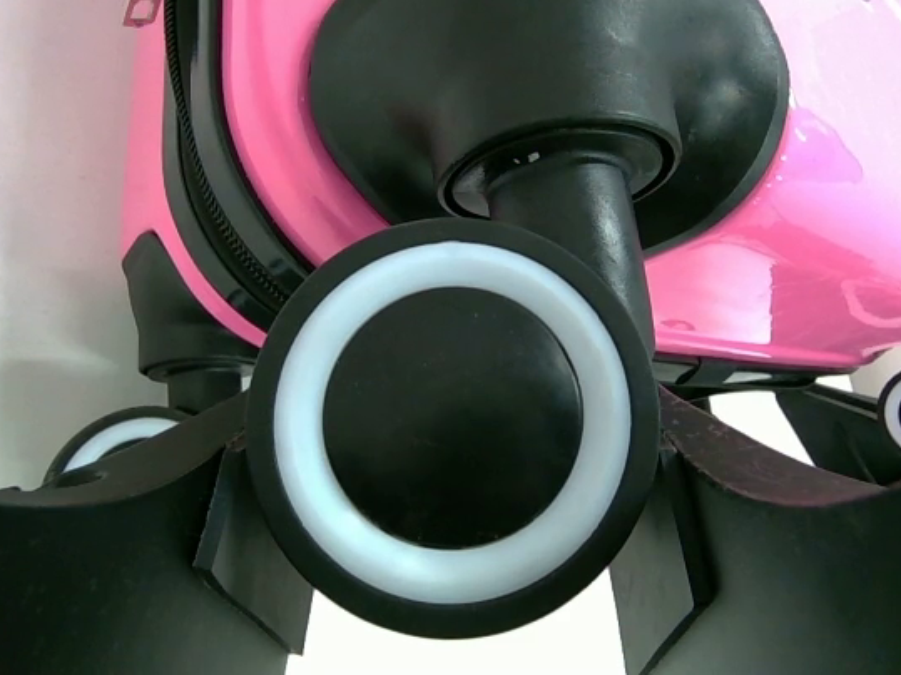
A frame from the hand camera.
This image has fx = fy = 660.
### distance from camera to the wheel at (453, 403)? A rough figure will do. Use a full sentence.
Looking through the camera, the wheel at (453, 403) is about 9 cm away.

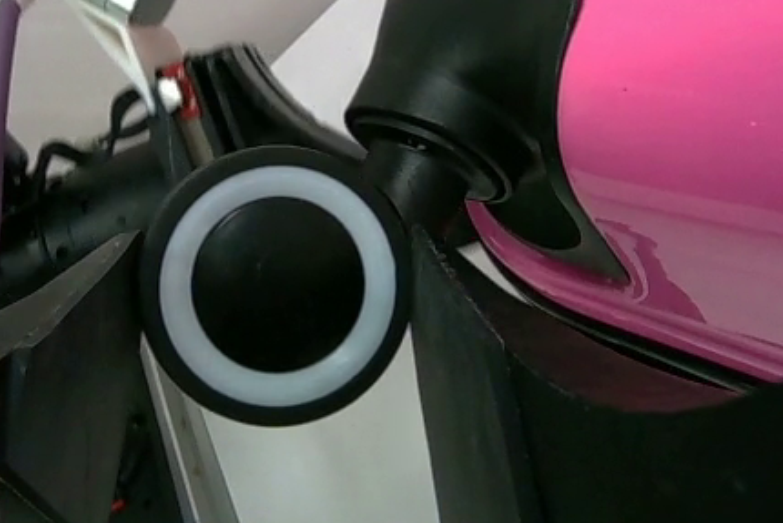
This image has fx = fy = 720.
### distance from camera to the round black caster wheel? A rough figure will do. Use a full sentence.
Looking through the camera, the round black caster wheel is about 13 cm away.

